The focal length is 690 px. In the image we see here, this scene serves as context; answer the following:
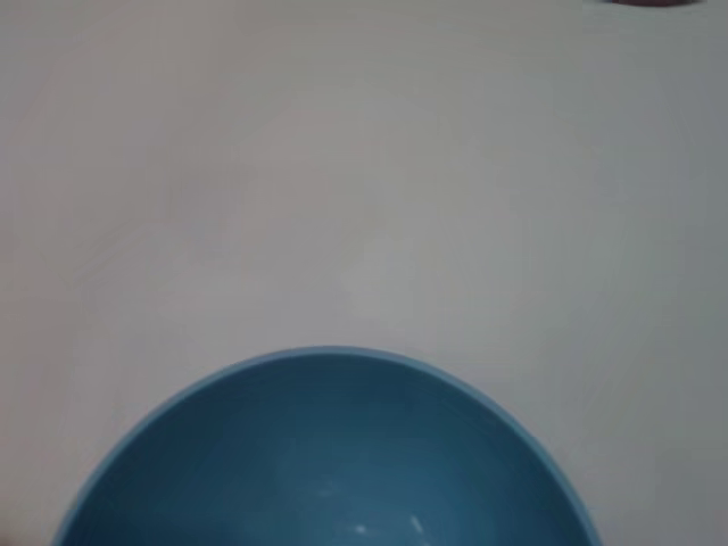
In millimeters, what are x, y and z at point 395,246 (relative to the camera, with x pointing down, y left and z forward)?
(-14, -11, 327)

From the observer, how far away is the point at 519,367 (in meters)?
0.29

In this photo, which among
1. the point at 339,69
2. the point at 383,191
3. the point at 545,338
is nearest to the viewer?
the point at 545,338

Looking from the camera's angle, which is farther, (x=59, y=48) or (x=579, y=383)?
(x=59, y=48)

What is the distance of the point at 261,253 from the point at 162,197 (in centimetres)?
6.6

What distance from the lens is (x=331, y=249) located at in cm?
32.8

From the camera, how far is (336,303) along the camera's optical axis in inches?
12.23

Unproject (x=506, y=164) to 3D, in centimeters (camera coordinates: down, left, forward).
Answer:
(-5.7, -6.9, 35.3)

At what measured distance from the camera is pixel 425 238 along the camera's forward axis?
329 mm

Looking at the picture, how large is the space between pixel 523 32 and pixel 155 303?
0.26 metres

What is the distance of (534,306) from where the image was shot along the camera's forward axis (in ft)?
1.00

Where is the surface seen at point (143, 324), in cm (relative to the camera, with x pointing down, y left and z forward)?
(2.2, 10.2, 31.0)

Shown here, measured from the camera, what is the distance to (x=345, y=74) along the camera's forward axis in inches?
15.74

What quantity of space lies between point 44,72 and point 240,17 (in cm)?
12.1

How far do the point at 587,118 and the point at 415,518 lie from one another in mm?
229

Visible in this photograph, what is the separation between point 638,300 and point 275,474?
0.17 meters

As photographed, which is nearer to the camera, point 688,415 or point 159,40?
point 688,415

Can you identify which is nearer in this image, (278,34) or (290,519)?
(290,519)

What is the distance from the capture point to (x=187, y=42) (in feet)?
1.39

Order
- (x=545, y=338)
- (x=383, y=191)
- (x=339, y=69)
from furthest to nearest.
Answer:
(x=339, y=69) → (x=383, y=191) → (x=545, y=338)

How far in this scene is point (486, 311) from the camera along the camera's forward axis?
30.4 cm

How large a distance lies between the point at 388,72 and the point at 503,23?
0.257 feet

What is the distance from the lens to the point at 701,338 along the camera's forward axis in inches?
11.49
